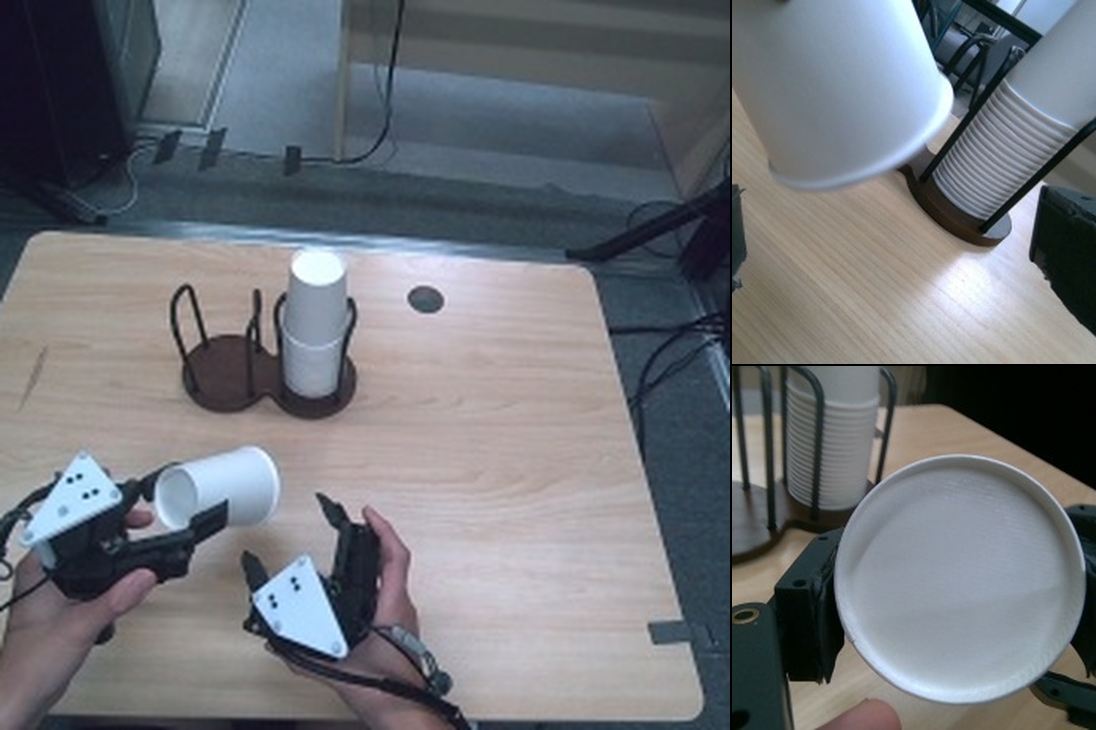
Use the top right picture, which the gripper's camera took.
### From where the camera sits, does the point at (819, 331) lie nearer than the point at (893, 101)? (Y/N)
N.

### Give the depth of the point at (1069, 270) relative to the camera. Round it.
3 in.

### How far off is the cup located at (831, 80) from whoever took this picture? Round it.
4 in.

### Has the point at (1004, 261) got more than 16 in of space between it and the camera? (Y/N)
N.

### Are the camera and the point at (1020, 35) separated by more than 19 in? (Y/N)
Y.

